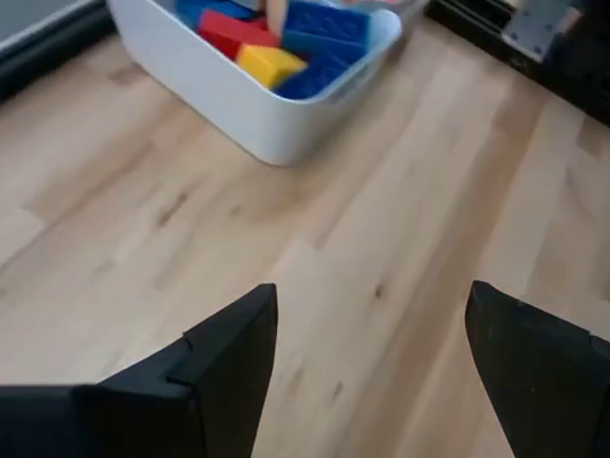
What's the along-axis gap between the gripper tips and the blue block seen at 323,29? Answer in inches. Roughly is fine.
Around 10 inches forward.
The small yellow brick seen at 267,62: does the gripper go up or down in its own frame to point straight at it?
It's up in the gripper's frame.
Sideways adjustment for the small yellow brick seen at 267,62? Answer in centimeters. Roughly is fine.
Maybe 5 centimeters to the left.
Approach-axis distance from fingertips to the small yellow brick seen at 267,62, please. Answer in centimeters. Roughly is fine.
20 centimeters or so.
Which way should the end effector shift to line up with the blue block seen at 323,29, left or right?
Should be left.
